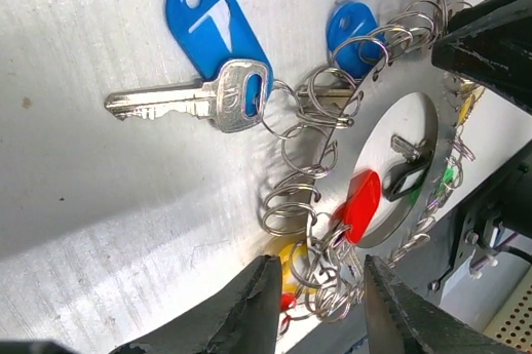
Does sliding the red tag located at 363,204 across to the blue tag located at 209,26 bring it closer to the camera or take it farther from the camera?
Closer

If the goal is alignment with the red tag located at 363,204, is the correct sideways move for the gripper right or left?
Right

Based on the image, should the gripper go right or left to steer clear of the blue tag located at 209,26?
Right

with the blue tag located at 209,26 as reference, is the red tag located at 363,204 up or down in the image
Down

